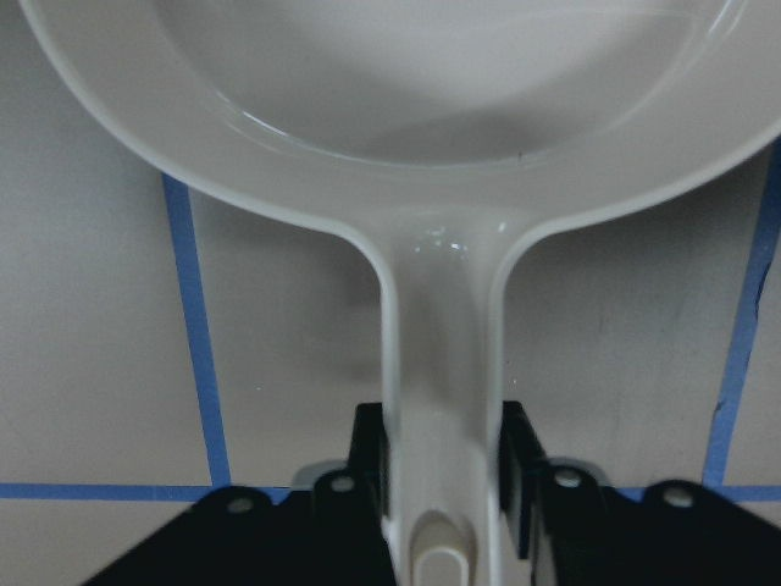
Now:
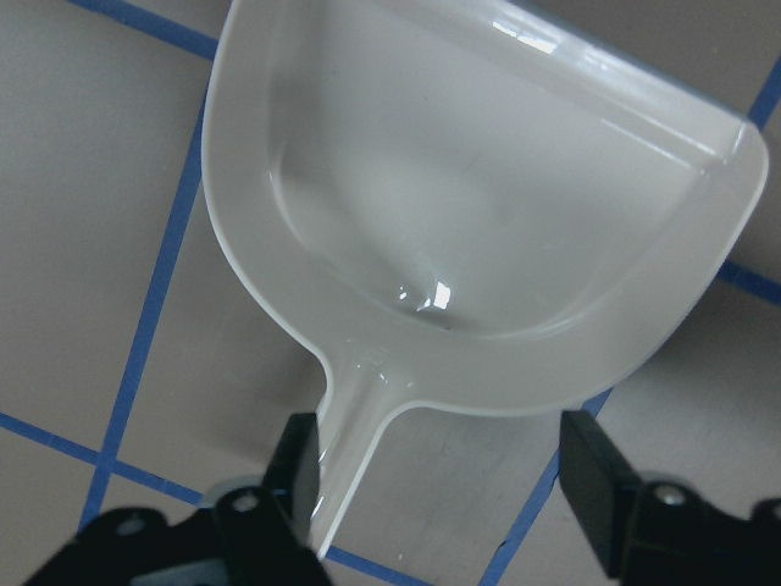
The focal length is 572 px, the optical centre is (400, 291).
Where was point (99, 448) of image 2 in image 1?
[208, 479]
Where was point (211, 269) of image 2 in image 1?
[235, 222]
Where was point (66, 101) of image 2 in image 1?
out of view
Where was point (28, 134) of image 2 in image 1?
out of view
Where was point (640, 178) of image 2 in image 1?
out of view
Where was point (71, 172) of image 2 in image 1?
[27, 178]
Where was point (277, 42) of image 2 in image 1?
out of view
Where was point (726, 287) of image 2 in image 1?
out of view
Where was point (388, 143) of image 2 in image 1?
out of view
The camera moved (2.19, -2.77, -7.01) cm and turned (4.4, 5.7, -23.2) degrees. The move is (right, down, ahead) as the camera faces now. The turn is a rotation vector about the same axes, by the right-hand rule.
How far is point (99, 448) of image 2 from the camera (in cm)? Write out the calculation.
Match in image 1: (208, 479)
Lens distortion: small
Corrected for the turn = (208, 479) rotated by (-4.4, -5.7, 23.2) degrees = (65, 427)
Parallax in x = 65 − 99 = -34 px
Pixels from centre = 65 − 400 = -335 px
Depth = (focal length × move right − pixels from centre × move ahead) ÷ parallax = (572 × 2.19 − (-335) × (-7.01)) ÷ (-34) = (1252.68 − 2348.35) ÷ (-34) = -1095.67 ÷ (-34) = 32.2 cm
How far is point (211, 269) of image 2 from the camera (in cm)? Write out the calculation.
Match in image 1: (235, 222)
Lens distortion: small
Corrected for the turn = (235, 222) rotated by (-4.4, -5.7, 23.2) degrees = (208, 192)
Parallax in y = 192 − 269 = -77 px
Pixels from centre = 192 − 291 = -99 px
Depth = (focal length × move down − pixels from centre × move ahead) ÷ parallax = (572 × (-2.77) − (-99) × (-7.01)) ÷ (-77) = (-1584.44 − 693.99) ÷ (-77) = -2278.43 ÷ (-77) = 29.6 cm
